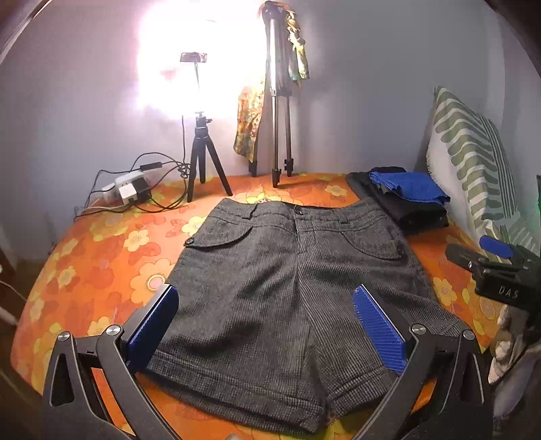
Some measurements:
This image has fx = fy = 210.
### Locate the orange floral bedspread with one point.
(x=101, y=257)

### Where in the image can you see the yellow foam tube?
This photo doesn't show any yellow foam tube.

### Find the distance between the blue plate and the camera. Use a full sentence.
I don't see a blue plate.

